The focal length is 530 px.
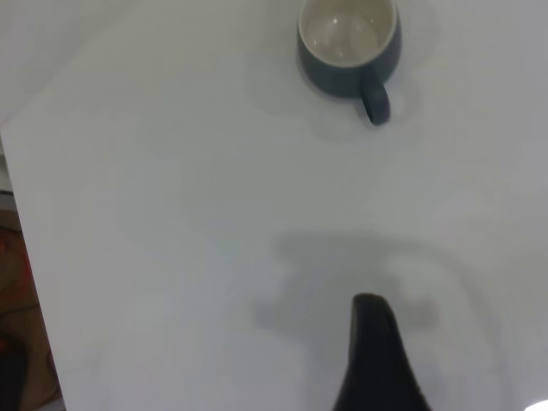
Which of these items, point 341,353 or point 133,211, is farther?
point 133,211

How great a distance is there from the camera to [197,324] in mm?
534

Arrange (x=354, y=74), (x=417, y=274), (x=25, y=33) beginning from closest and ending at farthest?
(x=354, y=74)
(x=417, y=274)
(x=25, y=33)

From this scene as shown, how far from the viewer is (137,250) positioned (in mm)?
552

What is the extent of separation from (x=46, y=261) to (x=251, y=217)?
228 mm

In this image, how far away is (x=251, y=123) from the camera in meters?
0.542

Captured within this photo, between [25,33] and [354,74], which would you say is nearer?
[354,74]

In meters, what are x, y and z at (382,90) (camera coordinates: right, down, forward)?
(0.095, -0.101, 0.464)

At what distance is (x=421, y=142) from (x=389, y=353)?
43.6cm

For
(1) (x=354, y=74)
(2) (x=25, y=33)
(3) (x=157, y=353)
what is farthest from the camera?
(2) (x=25, y=33)

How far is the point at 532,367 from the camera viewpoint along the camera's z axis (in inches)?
18.61

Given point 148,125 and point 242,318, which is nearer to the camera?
point 242,318

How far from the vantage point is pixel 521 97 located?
49.5 centimetres

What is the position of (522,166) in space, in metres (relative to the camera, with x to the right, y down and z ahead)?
(0.229, -0.036, 0.489)

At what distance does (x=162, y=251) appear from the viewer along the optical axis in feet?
1.796

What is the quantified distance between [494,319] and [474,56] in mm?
247

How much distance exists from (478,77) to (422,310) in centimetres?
22.7

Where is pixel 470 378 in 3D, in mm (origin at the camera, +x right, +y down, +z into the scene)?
(179, 158, 482)

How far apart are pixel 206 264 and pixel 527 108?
34.1 cm

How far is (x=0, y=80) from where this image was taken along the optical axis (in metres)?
0.599

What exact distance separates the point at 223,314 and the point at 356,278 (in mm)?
138

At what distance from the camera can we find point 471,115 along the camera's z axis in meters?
0.502

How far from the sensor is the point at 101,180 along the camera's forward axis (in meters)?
0.567
